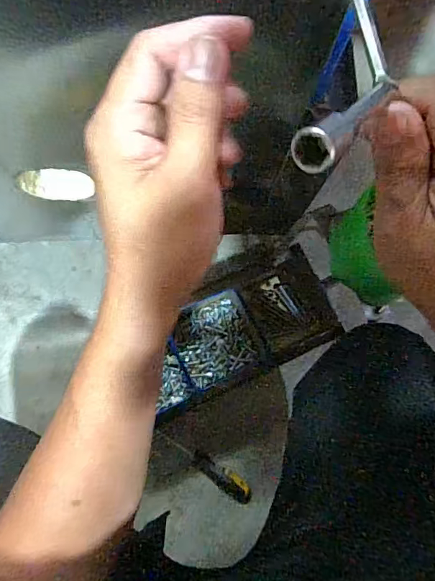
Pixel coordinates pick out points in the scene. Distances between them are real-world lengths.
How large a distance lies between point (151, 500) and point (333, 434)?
13.86 inches

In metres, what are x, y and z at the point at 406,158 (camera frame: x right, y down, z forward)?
(0.083, -0.058, 0.203)

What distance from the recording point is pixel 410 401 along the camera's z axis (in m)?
0.516

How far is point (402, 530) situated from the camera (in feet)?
1.648

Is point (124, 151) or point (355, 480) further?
point (355, 480)

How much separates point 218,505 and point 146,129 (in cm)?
69.4

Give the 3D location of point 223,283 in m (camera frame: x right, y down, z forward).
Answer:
(0.010, -0.012, 0.740)

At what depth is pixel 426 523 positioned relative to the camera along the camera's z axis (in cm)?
49.0

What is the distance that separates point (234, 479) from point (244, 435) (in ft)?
0.238

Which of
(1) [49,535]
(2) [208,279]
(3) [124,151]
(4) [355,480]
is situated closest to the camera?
(3) [124,151]

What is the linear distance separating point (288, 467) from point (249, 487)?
0.237 meters

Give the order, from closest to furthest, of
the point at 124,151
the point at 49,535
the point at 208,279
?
1. the point at 124,151
2. the point at 49,535
3. the point at 208,279

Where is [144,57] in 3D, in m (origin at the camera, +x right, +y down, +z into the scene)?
(-0.032, -0.101, 0.199)

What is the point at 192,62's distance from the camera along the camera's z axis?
0.629 feet

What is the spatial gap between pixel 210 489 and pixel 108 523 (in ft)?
1.591

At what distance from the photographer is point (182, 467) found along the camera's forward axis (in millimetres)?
756

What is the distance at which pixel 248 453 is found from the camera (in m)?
0.765

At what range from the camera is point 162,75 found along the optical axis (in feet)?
0.660

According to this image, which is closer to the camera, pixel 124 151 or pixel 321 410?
pixel 124 151

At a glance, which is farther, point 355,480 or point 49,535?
point 355,480

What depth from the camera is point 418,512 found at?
498 millimetres

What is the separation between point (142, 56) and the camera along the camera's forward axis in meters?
0.199

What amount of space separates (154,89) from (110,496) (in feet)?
0.806
